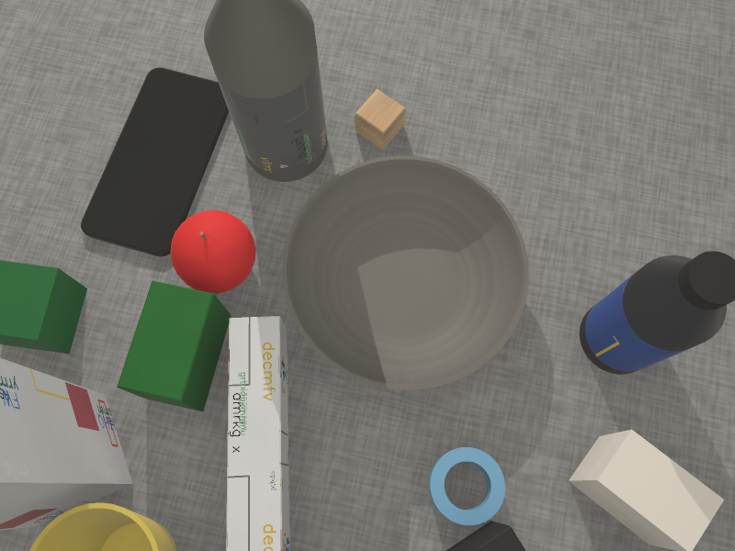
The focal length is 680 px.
How far from the camera would you say the block located at 175,346 is? (Unit: inches) 17.5
How far from the camera would you say the phone located at 157,163 is? (Unit: inches) 21.4
How far from the camera would you say the surface at 449,468 is? (Unit: inches) 18.2
How far from the camera would you say the surface at 157,151 is? (Unit: inches) 21.5
How far from the camera would you say the bottle located at 659,311 is? (Unit: inches) 15.5
How far from the camera would you say the surface at 228,85 is? (Unit: inches) 16.9
